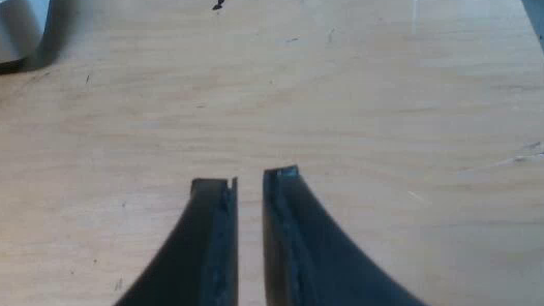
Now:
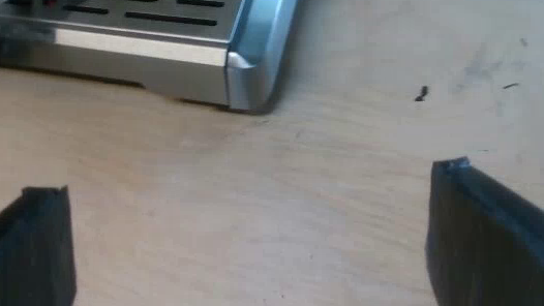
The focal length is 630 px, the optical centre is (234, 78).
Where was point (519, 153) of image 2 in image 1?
[331, 34]
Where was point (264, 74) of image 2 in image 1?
[24, 9]
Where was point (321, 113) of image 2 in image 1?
[112, 48]
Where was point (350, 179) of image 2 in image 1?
[156, 108]
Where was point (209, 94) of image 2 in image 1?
out of view
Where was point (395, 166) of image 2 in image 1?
[204, 82]
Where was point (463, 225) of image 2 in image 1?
on the gripper
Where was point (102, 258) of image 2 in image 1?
out of view
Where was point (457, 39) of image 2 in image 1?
out of view
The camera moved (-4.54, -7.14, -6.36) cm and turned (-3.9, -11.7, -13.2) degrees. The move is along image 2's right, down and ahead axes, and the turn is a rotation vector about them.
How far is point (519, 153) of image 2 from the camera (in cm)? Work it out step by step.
Same point in image 1: (331, 34)
Lens distortion: small
With the camera's turn undone = (331, 34) rotated by (3.9, 11.7, 13.2) degrees = (482, 27)
Shift in y = 27 − 153 = -126 px
Pixels from centre = 27 − 78 = -51 px
Depth = (focal length × move down − pixels from centre × move ahead) ÷ shift = (630 × (-7.14) − (-51) × (-6.36)) ÷ (-126) = (-4498.2 − 324.36) ÷ (-126) = -4822.56 ÷ (-126) = 38.3 cm
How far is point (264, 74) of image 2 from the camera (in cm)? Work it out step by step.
Same point in image 1: (24, 9)
Lens distortion: small
With the camera's turn undone = (24, 9) rotated by (3.9, 11.7, 13.2) degrees = (182, -61)
Shift in y = -61 − 74 = -135 px
Pixels from centre = -61 − 78 = -139 px
Depth = (focal length × move down − pixels from centre × move ahead) ÷ shift = (630 × (-7.14) − (-139) × (-6.36)) ÷ (-135) = (-4498.2 − 884.04) ÷ (-135) = -5382.24 ÷ (-135) = 39.9 cm
